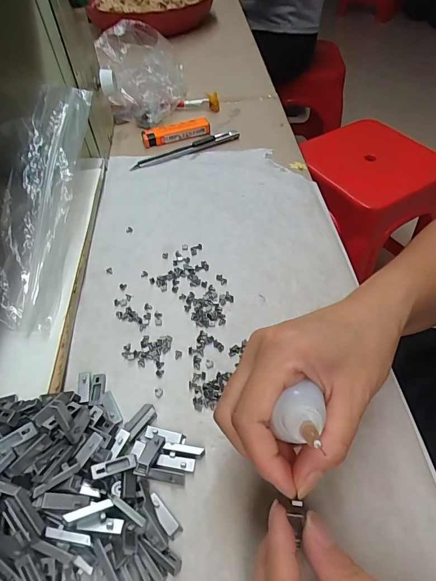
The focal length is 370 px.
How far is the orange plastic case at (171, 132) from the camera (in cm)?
44.0
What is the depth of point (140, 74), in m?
0.42
